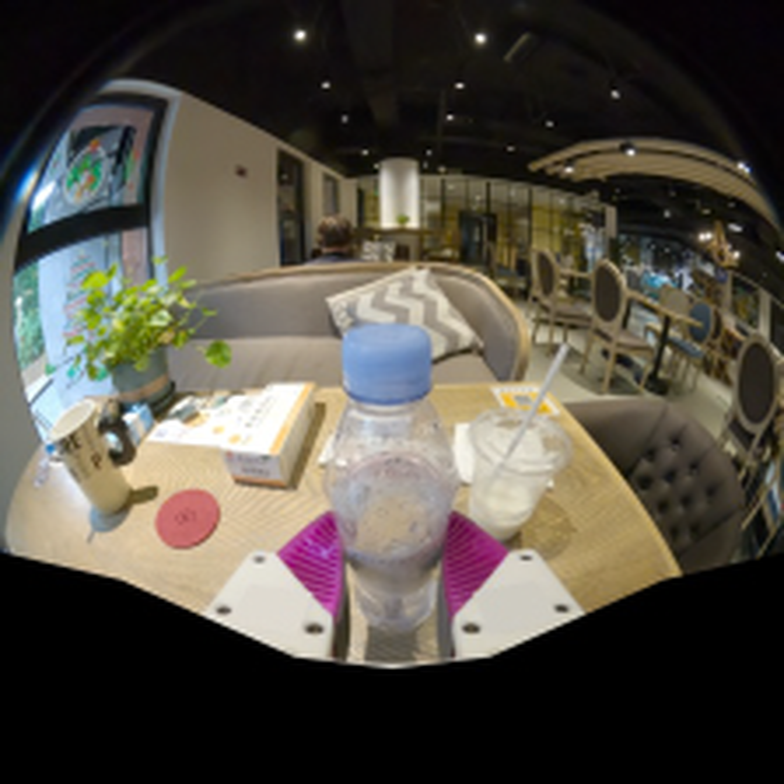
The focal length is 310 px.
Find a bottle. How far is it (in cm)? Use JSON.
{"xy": [390, 484], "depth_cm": 8.7}
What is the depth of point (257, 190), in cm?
234.4
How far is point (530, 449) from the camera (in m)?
0.224
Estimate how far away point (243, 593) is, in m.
0.068
